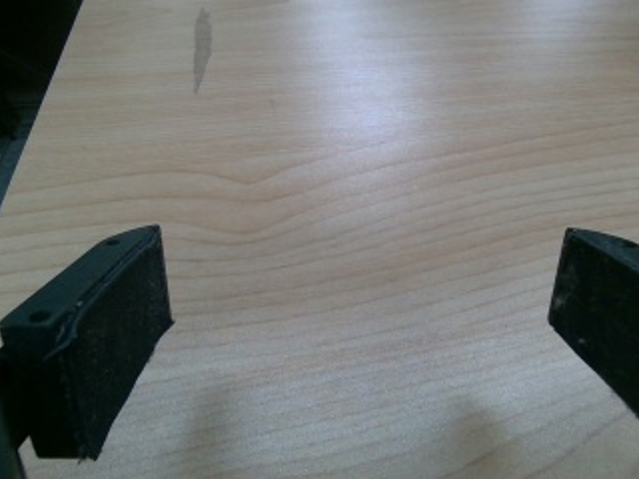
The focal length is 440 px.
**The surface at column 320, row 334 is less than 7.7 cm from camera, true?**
No

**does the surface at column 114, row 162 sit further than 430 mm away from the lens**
No

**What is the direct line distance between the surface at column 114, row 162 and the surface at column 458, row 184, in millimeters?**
142 mm

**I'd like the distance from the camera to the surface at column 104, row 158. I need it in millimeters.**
181 mm

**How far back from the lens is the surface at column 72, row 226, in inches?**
6.2 in

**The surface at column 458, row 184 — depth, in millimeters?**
173 mm

